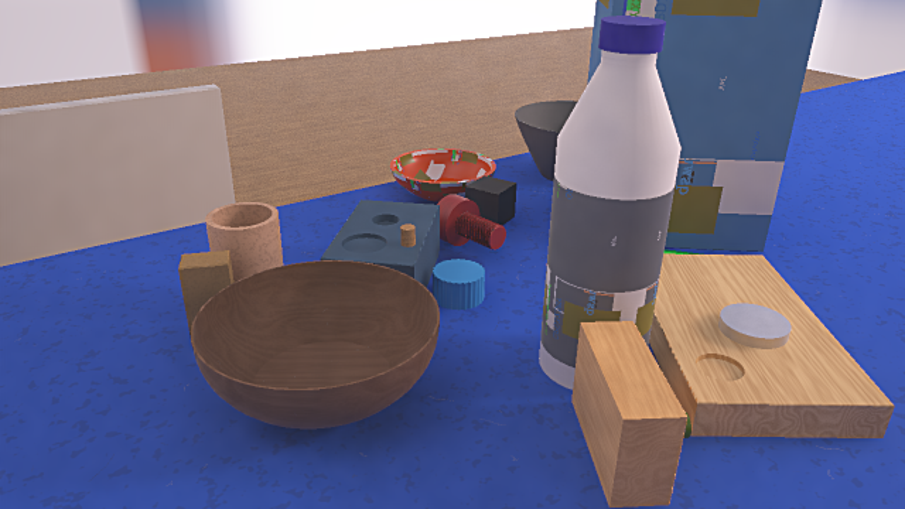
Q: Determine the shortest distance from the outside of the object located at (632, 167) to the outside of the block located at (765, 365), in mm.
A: 10 mm
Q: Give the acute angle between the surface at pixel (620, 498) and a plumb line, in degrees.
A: 0 deg
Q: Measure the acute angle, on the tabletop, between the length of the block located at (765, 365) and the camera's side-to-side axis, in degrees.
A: 90 deg
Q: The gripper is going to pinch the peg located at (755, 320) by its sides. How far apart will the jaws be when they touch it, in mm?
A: 39 mm
